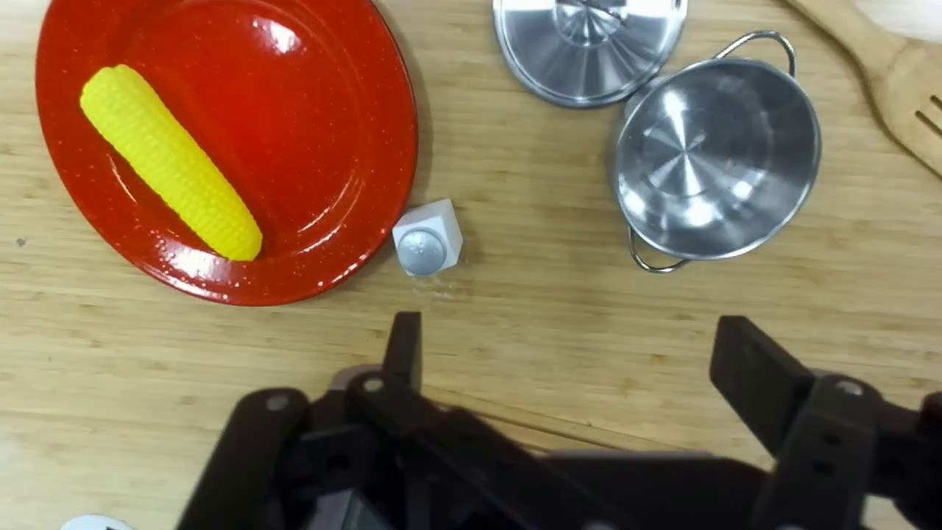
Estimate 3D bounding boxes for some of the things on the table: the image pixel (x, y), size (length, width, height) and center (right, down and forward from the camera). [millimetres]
1. small white box: [428, 238]; [37, 37, 72]; [-27, -22, 371] mm
2. silver metal pot: [713, 157]; [136, 117, 60]; [153, -62, 355] mm

